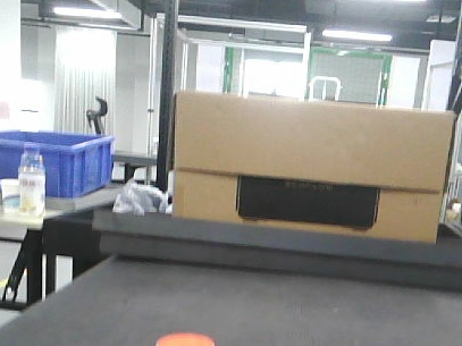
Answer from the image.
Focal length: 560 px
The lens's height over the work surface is 26 cm.
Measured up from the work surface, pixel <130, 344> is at 0 cm.
